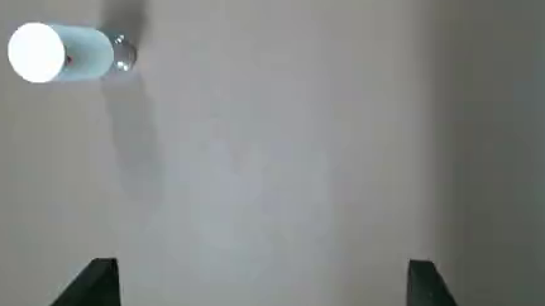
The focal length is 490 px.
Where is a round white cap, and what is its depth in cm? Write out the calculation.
Pixel: (36, 51)
Opposite edges: (36, 23), (36, 82)
Size in pixels = 82 − 23 = 59 px
Physical size ≈ 5.9 cm
Depth = focal length × physical size ÷ size in pixels = 490 × 5.9 ÷ 59 = 49.0 cm
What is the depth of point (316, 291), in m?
0.67
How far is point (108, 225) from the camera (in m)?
0.68
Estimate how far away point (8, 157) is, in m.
0.68
